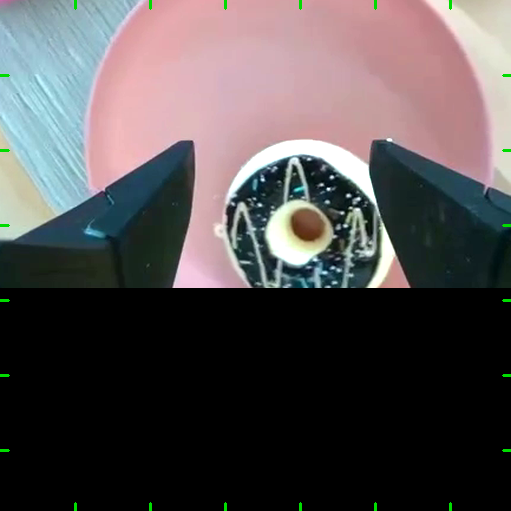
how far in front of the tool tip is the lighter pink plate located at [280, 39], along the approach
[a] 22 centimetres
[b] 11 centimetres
b
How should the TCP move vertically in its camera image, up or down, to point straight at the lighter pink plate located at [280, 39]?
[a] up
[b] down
a
